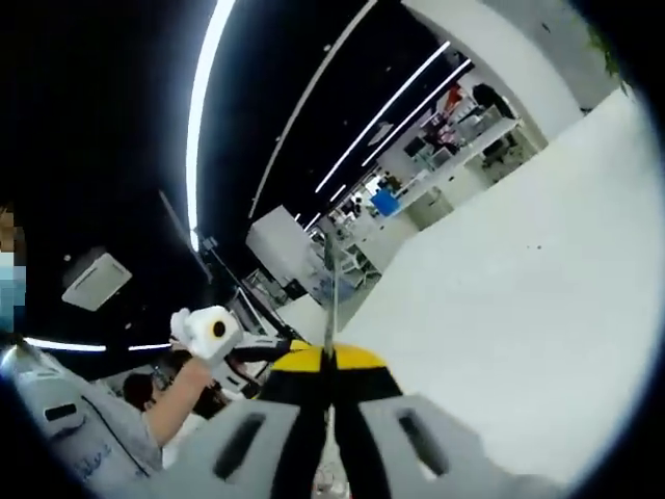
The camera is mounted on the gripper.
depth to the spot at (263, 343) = 0.9 feet.
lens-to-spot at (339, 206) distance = 17.7 feet.
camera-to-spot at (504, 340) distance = 0.8 feet.
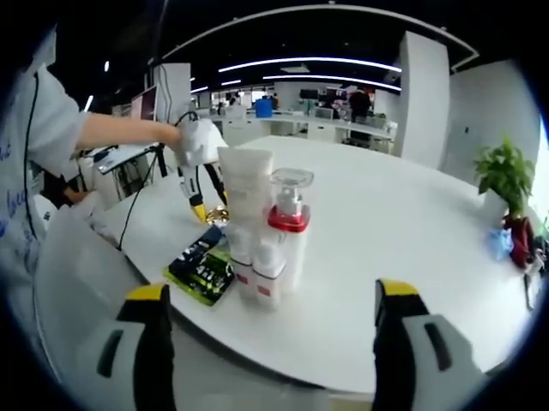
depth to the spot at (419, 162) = 6.3 feet.
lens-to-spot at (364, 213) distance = 1.3 feet.
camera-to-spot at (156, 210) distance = 1.3 feet.
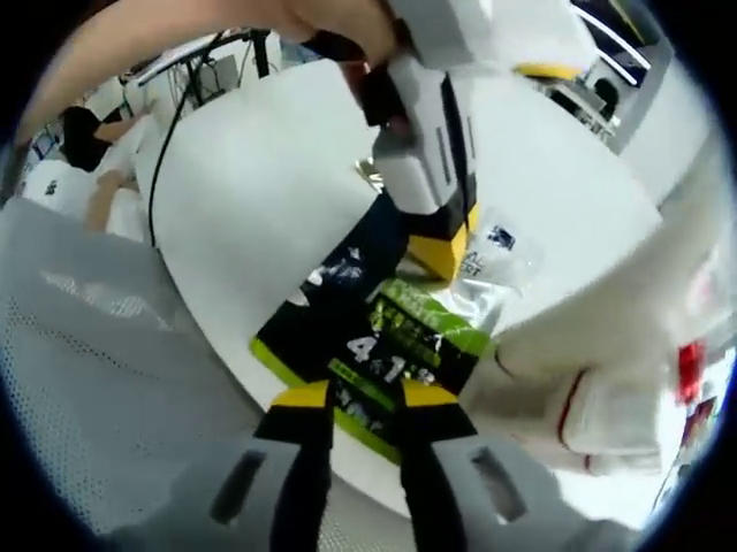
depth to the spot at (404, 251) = 0.5 feet.
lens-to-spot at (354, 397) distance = 0.4 feet.
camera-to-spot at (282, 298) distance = 0.5 feet.
